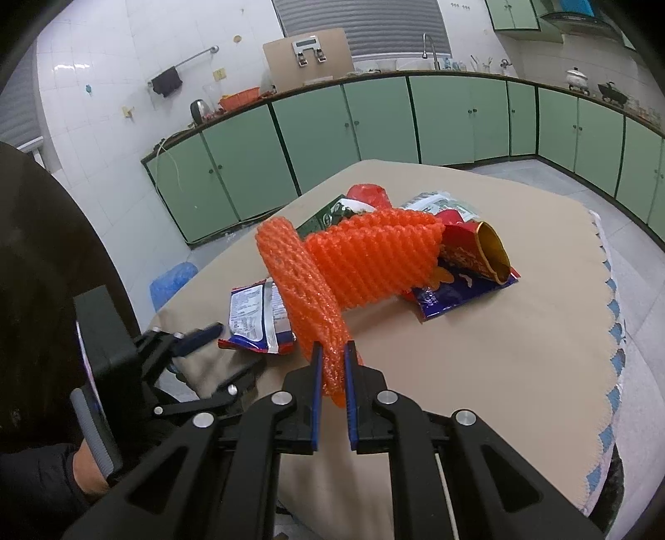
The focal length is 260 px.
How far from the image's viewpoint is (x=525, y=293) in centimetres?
20.8

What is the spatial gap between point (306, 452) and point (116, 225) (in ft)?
4.971

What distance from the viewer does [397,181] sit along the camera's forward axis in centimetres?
45.7

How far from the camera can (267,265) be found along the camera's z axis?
15.1cm

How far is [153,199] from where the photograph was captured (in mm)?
1329

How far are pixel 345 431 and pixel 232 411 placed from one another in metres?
0.086

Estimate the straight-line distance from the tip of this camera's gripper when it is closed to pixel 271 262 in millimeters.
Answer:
64

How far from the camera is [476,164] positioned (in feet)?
5.485

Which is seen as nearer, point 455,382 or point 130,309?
point 455,382

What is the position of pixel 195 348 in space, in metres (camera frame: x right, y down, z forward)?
(-0.128, 0.061, 0.208)

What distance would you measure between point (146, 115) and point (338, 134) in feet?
4.913

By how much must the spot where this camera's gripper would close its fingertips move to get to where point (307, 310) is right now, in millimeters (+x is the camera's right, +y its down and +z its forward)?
(-14, -23, 1)

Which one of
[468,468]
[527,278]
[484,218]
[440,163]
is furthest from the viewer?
[440,163]

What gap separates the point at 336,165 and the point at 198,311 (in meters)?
1.470

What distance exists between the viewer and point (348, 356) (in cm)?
11.0

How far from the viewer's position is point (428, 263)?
0.698 ft

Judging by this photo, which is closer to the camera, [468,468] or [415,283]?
[468,468]

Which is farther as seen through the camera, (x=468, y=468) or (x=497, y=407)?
(x=497, y=407)

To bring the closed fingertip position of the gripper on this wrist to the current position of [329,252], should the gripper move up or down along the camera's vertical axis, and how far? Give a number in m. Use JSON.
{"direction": "up", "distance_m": 0.060}

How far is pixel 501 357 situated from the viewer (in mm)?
175

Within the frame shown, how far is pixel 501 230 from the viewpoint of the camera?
284 mm

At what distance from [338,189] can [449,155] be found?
5.182ft

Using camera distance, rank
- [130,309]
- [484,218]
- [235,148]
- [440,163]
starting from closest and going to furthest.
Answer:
[484,218] → [130,309] → [235,148] → [440,163]

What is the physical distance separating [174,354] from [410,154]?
1796 mm

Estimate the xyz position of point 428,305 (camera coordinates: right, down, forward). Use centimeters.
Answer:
(9.0, 2.1, 22.7)

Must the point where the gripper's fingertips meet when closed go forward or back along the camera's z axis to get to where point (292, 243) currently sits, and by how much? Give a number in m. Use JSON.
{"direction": "forward", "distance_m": 0.026}

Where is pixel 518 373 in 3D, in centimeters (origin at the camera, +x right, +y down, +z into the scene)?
(15.2, 7.4, 15.9)
